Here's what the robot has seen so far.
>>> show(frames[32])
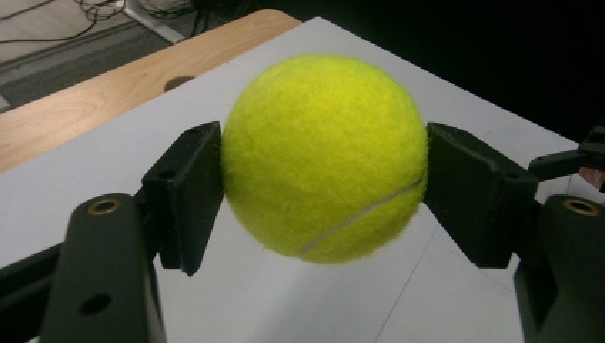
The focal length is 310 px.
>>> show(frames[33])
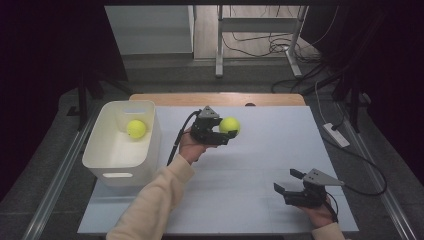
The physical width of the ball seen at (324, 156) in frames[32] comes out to 6.7cm.
